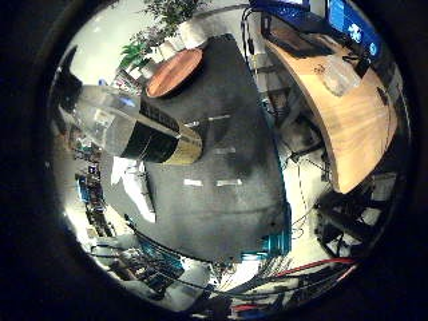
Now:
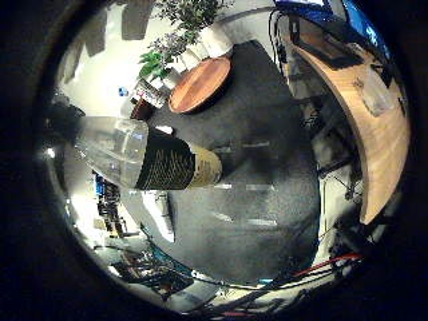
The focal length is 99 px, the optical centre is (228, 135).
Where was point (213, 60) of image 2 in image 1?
[187, 51]
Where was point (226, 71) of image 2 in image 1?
[198, 60]
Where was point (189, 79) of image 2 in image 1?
[165, 68]
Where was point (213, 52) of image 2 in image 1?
[189, 44]
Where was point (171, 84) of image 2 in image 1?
[149, 74]
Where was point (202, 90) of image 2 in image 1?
[176, 76]
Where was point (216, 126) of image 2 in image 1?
[187, 106]
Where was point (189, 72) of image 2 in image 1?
[166, 62]
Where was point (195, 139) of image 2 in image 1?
hidden
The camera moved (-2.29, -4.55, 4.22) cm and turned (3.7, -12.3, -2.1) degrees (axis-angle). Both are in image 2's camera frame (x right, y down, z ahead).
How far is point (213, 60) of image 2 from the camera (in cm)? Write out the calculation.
Match in image 1: (187, 51)
Lens distortion: too large to triangulate
Depth ≈ 32.7 cm
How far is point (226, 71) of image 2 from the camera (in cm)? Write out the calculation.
Match in image 1: (198, 60)
Lens distortion: too large to triangulate
Depth ≈ 25.7 cm
